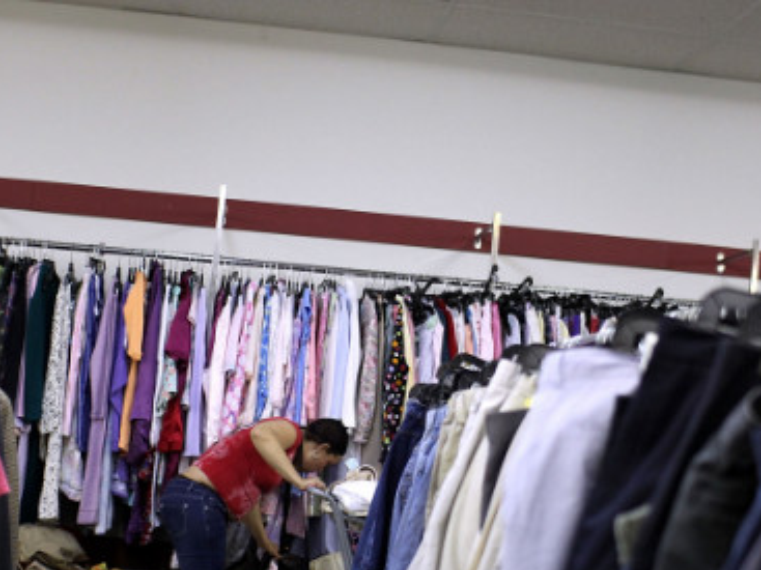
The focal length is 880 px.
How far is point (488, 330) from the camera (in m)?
5.102
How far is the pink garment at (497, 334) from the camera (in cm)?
514.1
